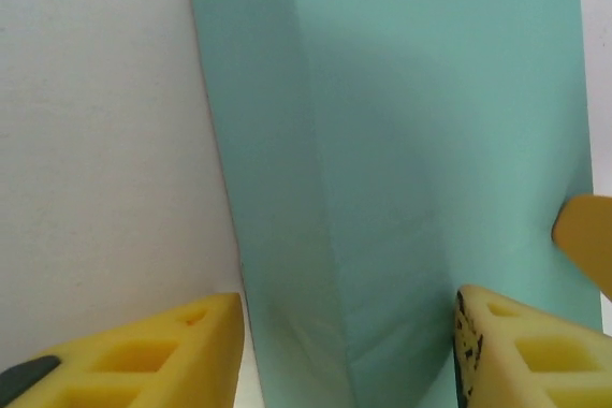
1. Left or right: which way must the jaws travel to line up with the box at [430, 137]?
right
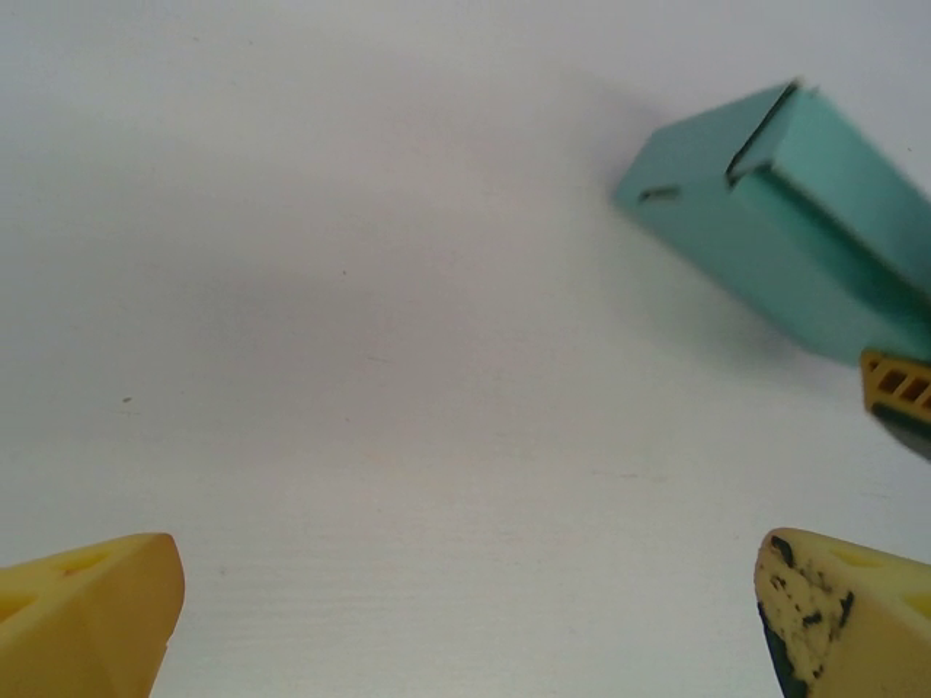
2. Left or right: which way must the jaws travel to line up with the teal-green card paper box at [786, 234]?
right
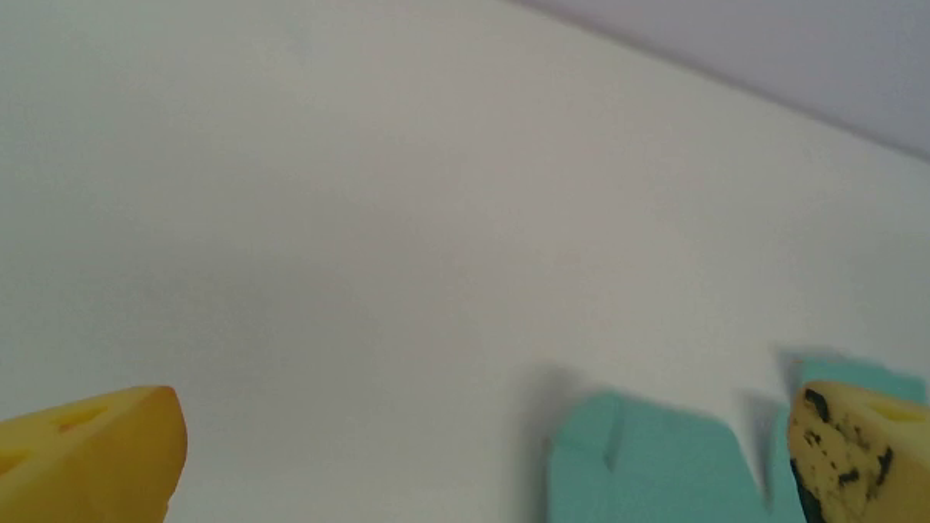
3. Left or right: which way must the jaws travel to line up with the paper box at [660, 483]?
right
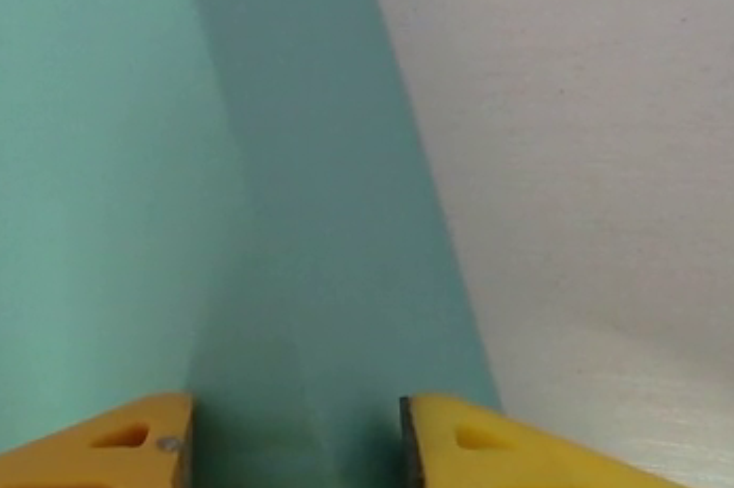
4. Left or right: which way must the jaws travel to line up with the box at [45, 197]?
left
